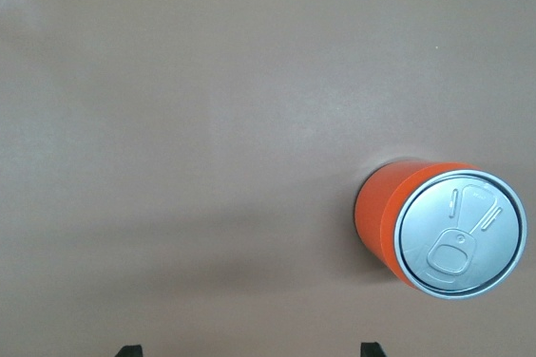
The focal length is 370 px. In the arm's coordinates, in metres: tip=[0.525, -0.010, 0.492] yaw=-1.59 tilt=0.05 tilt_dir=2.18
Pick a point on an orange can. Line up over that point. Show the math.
Orange can: pixel (456, 234)
Going straight down, the gripper lands at: (278, 208)
Offset right in the picture ≈ 0.225 m
Offset up in the picture ≈ -0.009 m
Picture right, in the arm's axes = (cos(yaw), sin(yaw)) = (cos(-1.59), sin(-1.59)) = (-0.019, -1.000)
Picture up, in the arm's axes = (-sin(yaw), cos(yaw)) = (1.000, -0.019)
Move = offset right * picture right + offset up * picture up = 0.225 * (-0.019, -1.000) + (-0.009) * (1.000, -0.019) = (-0.013, -0.225) m
Target = tip + move = (0.525, -0.010) + (-0.013, -0.225) = (0.512, -0.235) m
Length of the move = sqrt((-0.013)^2 + (-0.225)^2) = 0.225 m
Lined up already (within 0.02 m)? 0.225 >= 0.02, so no
